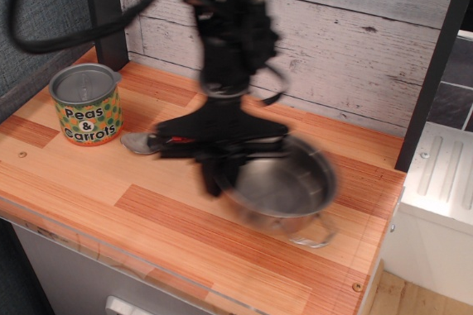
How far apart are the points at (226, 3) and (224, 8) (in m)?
0.004
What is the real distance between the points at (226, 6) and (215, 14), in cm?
2.0
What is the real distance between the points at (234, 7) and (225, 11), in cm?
0.7
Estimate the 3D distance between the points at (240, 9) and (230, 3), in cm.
1.3
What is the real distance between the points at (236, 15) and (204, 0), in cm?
3.3
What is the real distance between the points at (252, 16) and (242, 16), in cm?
1.2
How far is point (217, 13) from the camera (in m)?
0.279
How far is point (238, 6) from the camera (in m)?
0.279
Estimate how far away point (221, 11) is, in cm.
27.0
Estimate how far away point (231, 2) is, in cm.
27.2
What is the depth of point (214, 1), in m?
0.262
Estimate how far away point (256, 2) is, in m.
0.293
